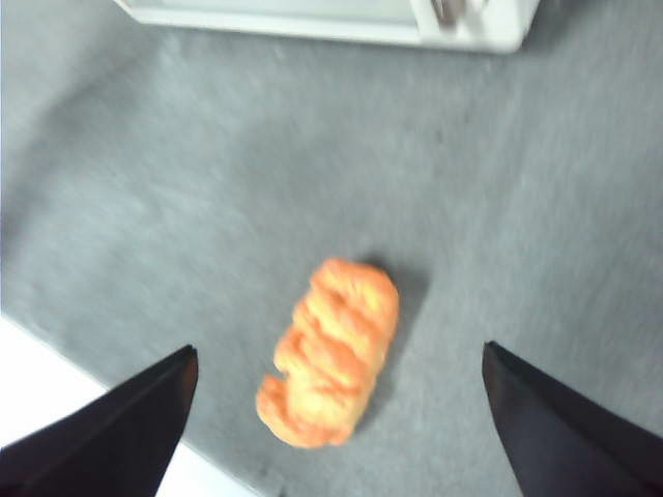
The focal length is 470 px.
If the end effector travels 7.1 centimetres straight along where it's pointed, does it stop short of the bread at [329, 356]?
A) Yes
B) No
A
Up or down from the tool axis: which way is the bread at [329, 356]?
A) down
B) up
A
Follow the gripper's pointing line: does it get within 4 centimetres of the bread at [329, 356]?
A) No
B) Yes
A
